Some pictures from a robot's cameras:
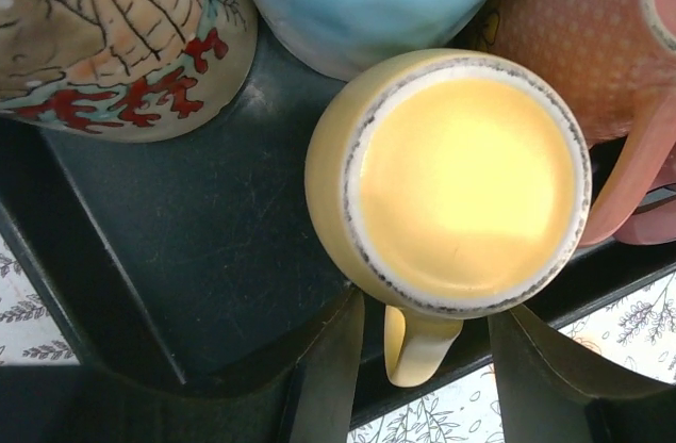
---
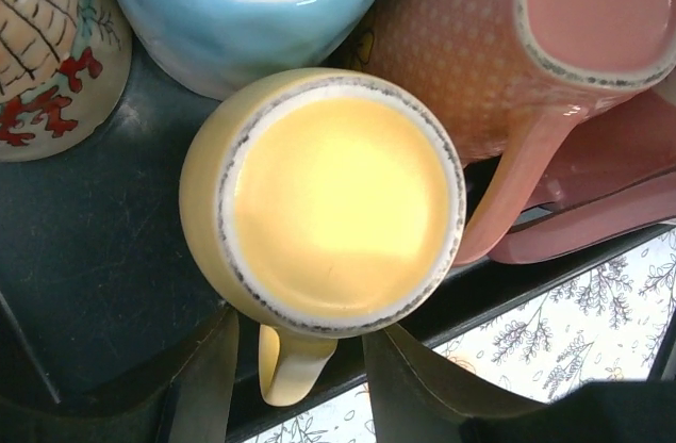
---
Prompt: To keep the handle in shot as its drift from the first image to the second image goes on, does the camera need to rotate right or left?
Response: Left.

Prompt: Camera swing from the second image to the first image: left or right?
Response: Left.

